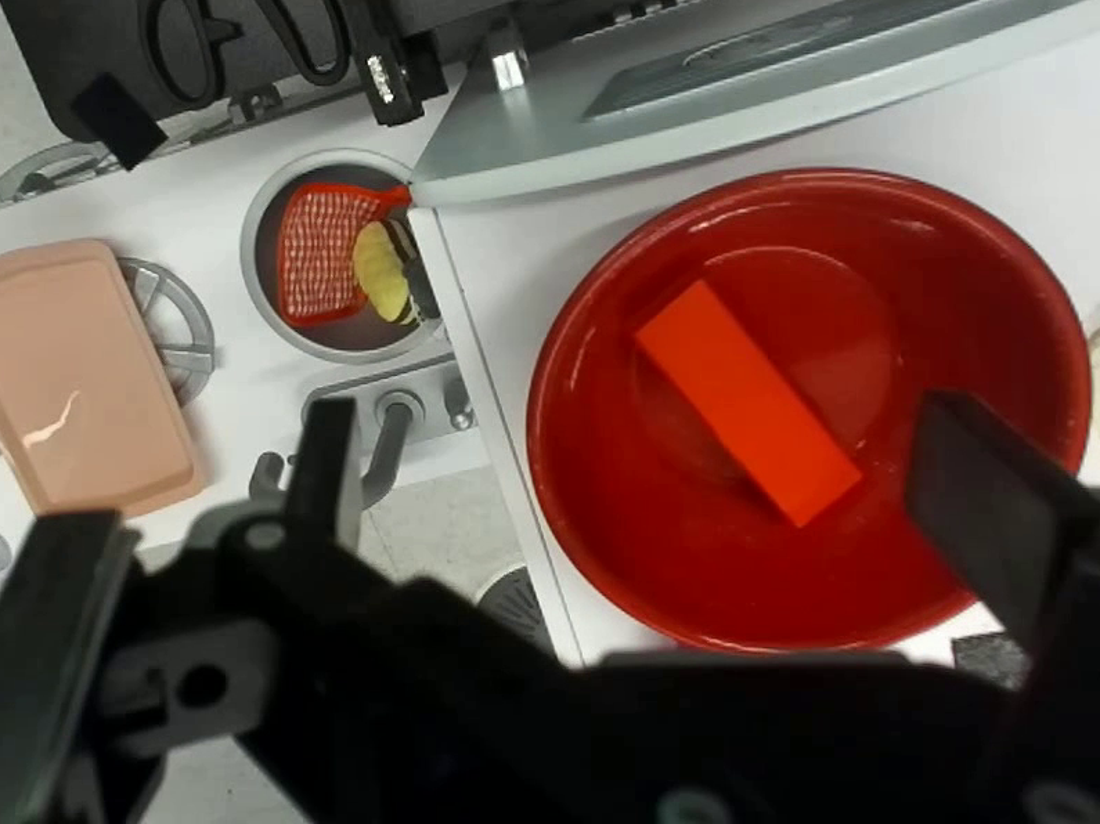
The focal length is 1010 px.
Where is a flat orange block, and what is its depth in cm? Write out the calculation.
Pixel: (749, 403)
Opposite edges: (666, 306), (832, 505)
Apparent size = √((832 − 666)² + (505 − 306)²) = 259 px
True size ≈ 8.9 cm
Depth = focal length × true size ÷ apparent size = 1010 × 8.9 ÷ 259 = 34.7 cm
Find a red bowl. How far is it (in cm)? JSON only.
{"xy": [901, 575], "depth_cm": 32.7}
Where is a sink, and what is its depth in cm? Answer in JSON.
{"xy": [260, 244], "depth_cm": 74.5}
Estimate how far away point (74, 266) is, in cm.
74.4
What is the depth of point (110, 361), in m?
0.769
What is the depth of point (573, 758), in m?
0.074
